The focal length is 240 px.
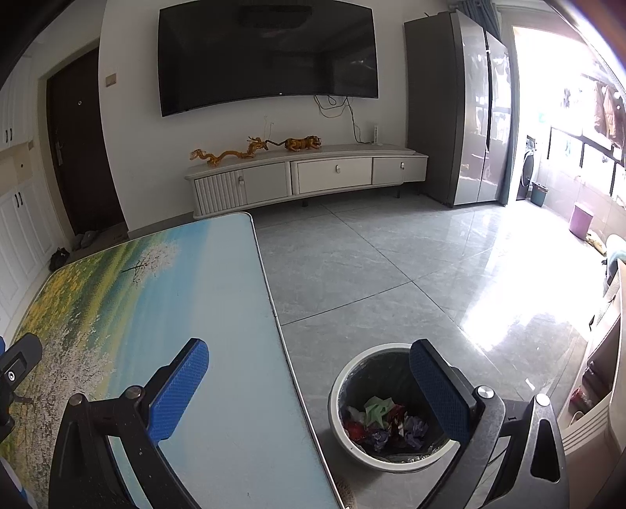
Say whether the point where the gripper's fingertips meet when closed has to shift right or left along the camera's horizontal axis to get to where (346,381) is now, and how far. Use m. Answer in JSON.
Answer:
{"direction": "right", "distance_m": 0.065}

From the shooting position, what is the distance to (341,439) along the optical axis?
0.957 ft

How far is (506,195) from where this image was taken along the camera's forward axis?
179.4 cm

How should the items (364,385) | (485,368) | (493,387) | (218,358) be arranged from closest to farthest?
(218,358), (364,385), (493,387), (485,368)

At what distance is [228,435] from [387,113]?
7.320ft

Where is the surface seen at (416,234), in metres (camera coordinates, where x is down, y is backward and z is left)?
(-0.227, -1.324, -0.639)

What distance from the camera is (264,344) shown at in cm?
21.9

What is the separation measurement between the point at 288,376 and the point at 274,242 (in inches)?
44.92

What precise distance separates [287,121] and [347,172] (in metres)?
0.557

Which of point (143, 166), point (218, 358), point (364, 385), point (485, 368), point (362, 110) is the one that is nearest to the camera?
point (218, 358)

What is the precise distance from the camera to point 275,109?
4.436ft

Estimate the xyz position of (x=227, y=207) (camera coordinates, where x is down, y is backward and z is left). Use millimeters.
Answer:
(-397, -1375, 495)

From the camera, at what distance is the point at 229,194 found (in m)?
1.329

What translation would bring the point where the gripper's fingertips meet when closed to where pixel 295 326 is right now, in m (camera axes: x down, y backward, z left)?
(0.148, -0.692, 0.048)

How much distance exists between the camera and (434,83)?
1.271 m

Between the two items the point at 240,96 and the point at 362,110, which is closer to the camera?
the point at 240,96

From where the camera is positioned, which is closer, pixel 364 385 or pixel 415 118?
pixel 364 385

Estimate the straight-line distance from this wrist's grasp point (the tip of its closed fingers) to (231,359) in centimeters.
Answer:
11.4

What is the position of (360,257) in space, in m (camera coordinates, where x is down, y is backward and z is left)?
(-0.072, -1.139, -0.247)

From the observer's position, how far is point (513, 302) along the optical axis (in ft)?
2.712

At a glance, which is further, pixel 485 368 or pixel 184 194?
pixel 184 194

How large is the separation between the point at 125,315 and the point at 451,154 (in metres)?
2.058

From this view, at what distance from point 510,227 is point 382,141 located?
1.325 metres

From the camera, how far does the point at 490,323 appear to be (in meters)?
0.754

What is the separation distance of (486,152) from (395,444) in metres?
2.206

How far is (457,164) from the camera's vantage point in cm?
145.1

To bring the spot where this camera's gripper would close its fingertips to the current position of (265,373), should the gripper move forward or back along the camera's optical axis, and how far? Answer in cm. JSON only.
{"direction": "forward", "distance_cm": 6.5}
